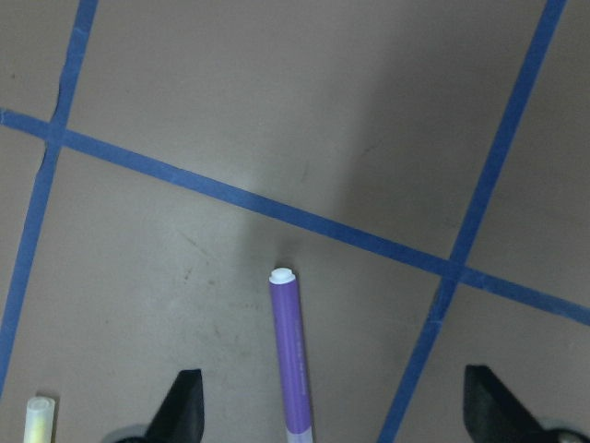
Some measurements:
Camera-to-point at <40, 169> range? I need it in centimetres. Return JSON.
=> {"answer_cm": 24.7}
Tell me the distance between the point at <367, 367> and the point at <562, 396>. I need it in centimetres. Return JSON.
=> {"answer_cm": 12.1}
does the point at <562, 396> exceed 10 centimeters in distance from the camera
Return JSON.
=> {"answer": true}
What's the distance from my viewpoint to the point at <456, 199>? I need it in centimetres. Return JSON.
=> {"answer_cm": 24.3}
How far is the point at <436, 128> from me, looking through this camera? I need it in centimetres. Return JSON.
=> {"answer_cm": 23.8}
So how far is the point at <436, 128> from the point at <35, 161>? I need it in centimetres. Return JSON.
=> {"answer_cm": 22.9}
